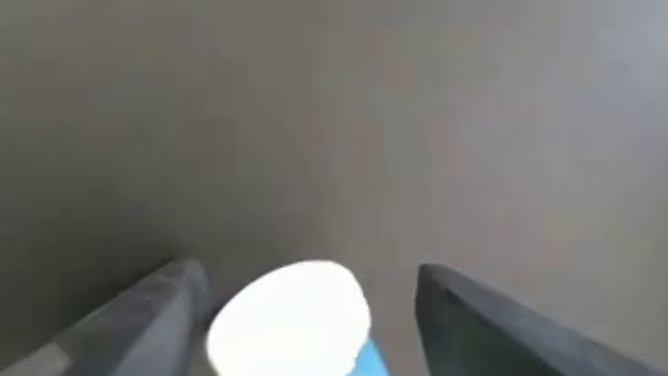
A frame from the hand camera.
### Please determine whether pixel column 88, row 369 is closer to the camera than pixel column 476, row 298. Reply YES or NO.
YES

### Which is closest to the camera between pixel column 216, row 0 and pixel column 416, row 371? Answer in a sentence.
Of pixel column 416, row 371 and pixel column 216, row 0, the one nearer the lens is pixel column 216, row 0.

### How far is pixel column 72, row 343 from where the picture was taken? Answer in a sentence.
Pixel column 72, row 343 is at a depth of 7.0 cm.

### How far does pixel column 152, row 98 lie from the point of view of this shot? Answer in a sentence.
The distance from the camera to pixel column 152, row 98 is 9.0 cm.

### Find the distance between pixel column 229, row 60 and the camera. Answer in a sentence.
The picture puts pixel column 229, row 60 at a depth of 9.5 cm.

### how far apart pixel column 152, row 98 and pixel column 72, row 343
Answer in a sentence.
Pixel column 152, row 98 and pixel column 72, row 343 sit about 3.9 cm from each other.

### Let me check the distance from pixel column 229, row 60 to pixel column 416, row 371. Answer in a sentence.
The 3D distance between pixel column 229, row 60 and pixel column 416, row 371 comes to 7.7 cm.

